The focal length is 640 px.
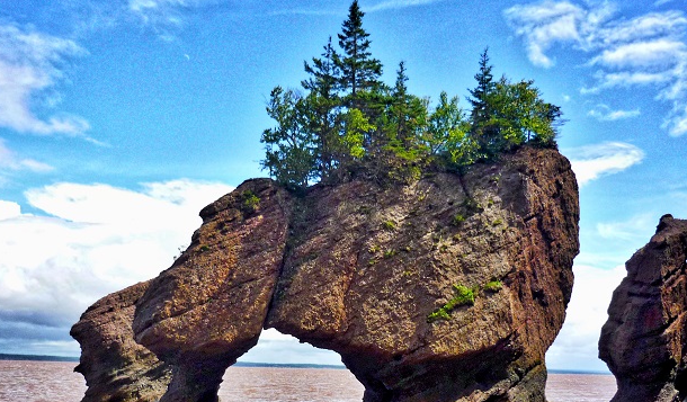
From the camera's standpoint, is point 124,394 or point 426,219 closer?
point 426,219

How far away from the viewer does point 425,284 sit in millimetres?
32069

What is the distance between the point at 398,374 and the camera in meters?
31.7

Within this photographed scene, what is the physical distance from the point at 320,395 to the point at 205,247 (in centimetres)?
3850

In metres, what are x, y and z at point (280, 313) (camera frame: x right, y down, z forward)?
(-3.11, 5.59, 31.46)

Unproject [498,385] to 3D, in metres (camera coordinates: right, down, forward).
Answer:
(7.71, 9.21, 31.86)

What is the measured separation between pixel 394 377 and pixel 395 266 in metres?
5.57

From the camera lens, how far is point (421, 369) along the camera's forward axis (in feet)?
102

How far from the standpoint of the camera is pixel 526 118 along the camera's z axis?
38.2 m

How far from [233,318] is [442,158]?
50.6 ft

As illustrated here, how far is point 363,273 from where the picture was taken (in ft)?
107

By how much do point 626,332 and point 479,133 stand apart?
15944 mm

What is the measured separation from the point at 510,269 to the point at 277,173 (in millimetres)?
14217

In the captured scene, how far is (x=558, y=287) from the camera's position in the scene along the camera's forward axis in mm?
37461

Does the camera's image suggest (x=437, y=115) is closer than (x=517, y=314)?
No

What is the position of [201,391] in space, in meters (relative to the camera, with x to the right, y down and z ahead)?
(-7.32, 9.78, 32.39)

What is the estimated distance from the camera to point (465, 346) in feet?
100

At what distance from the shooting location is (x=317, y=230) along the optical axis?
1347 inches

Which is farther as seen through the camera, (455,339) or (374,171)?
(374,171)

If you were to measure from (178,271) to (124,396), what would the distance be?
14097 mm

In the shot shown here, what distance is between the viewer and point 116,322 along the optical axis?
4209 centimetres
